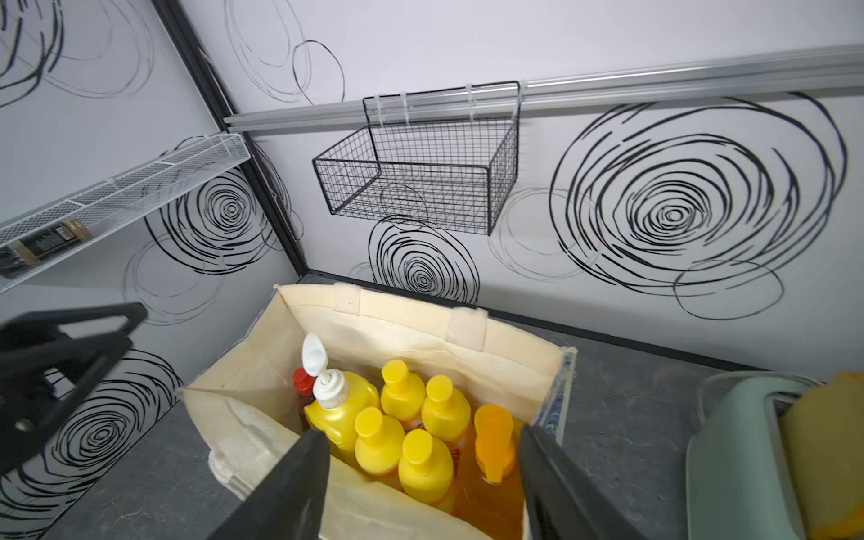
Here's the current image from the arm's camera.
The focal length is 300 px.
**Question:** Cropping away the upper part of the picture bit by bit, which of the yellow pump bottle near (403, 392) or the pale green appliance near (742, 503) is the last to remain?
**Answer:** The pale green appliance.

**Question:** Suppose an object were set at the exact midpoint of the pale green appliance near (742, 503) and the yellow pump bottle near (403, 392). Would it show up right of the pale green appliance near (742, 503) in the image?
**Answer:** No.

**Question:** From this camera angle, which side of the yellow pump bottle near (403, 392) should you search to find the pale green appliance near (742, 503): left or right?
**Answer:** Right.

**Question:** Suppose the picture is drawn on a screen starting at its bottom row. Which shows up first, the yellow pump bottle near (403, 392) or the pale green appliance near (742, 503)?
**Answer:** The pale green appliance.

